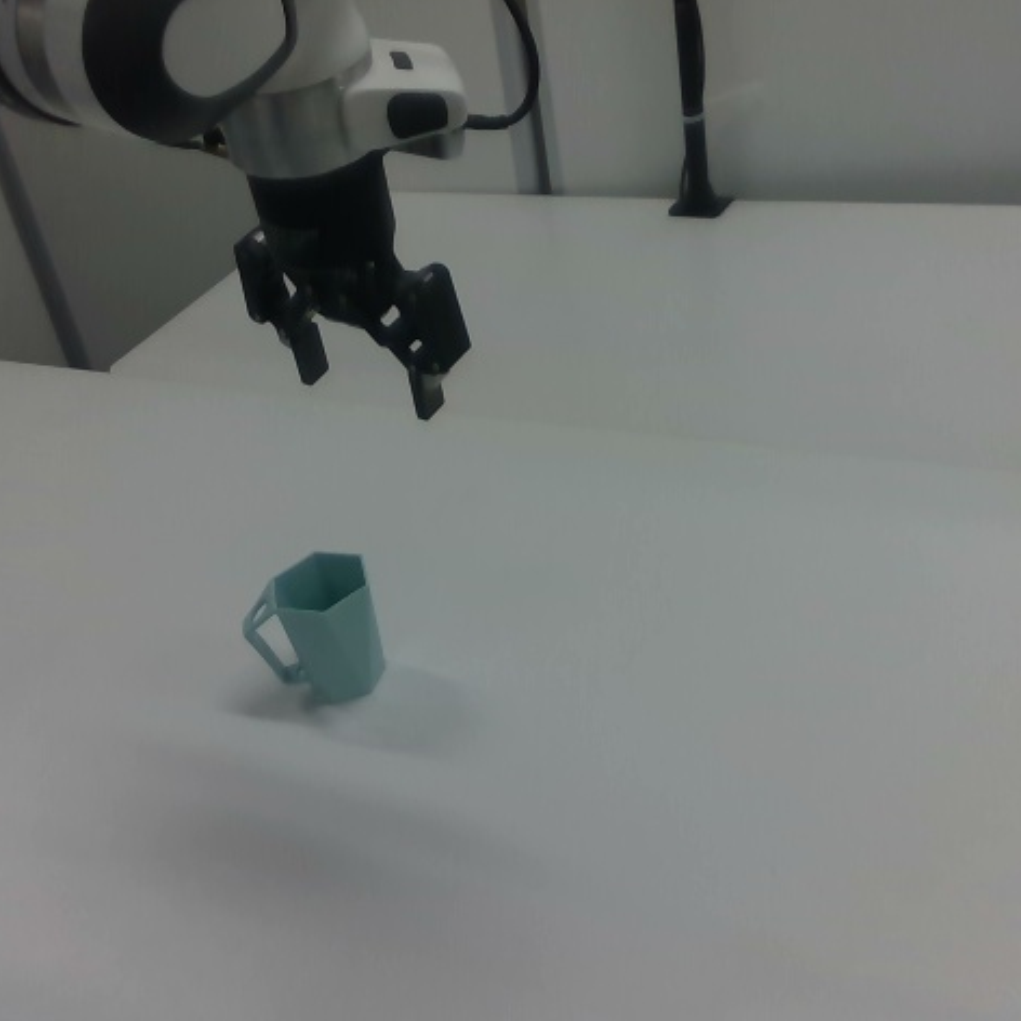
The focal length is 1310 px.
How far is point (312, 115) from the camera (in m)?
0.657
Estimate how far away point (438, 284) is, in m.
0.731
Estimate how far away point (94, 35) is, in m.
0.546
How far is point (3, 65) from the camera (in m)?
0.589
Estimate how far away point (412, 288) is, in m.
0.721
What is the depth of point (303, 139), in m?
0.664
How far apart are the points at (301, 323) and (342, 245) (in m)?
0.114
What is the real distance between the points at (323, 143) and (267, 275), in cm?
14.8
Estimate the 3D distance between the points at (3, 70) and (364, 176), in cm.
18.7
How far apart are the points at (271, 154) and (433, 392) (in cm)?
17.5
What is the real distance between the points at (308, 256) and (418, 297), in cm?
6.4
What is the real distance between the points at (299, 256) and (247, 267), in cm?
8.5
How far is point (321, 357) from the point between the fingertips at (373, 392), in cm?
4.5
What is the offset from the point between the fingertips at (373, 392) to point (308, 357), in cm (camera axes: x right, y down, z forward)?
-4.2, -2.2, 0.5
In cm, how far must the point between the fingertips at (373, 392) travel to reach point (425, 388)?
5.5
